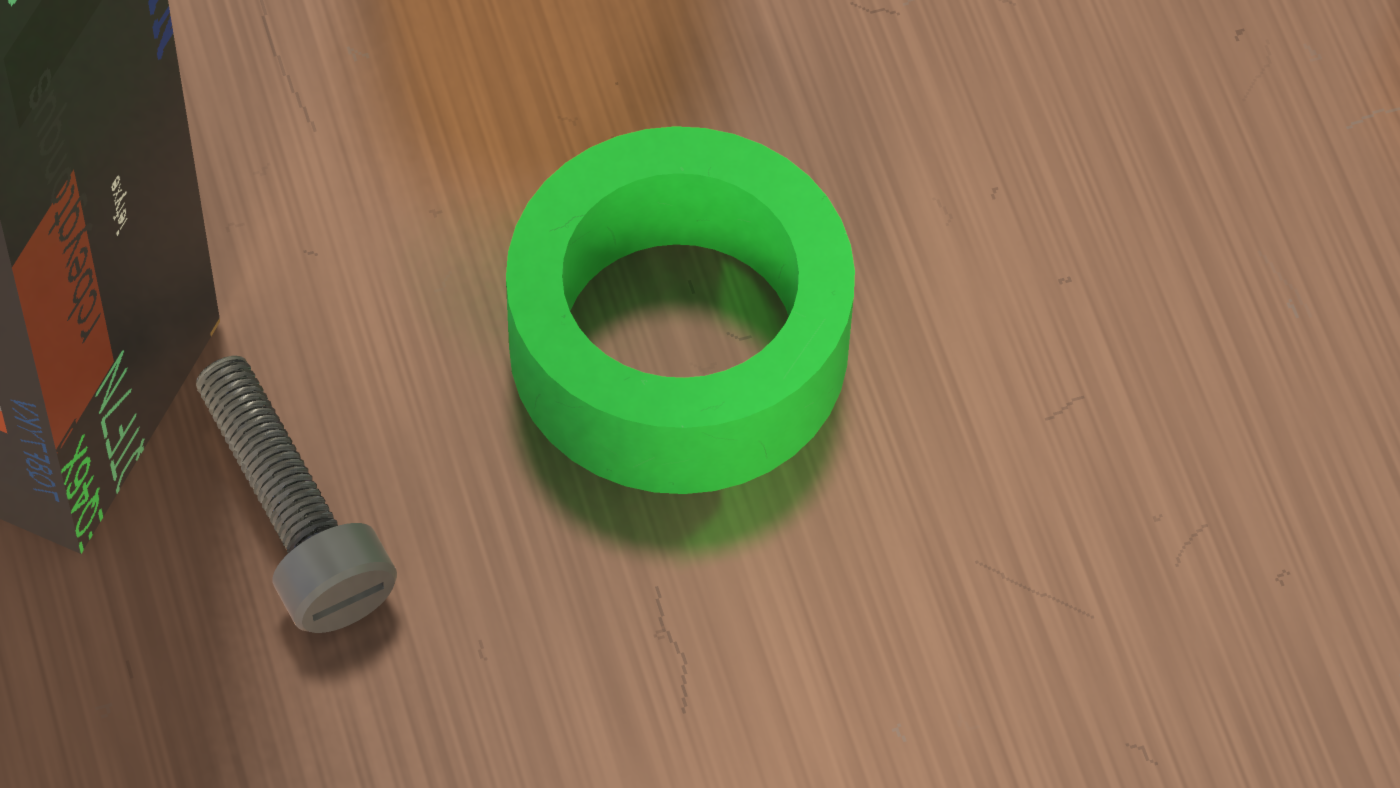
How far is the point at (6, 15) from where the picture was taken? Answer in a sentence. That's 0.484 m.
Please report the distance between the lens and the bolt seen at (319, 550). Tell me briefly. 0.568 m, roughly.
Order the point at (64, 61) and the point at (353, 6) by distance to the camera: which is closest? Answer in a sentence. The point at (64, 61) is nearer the lens.
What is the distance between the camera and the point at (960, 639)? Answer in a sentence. It's roughly 0.580 m from the lens.
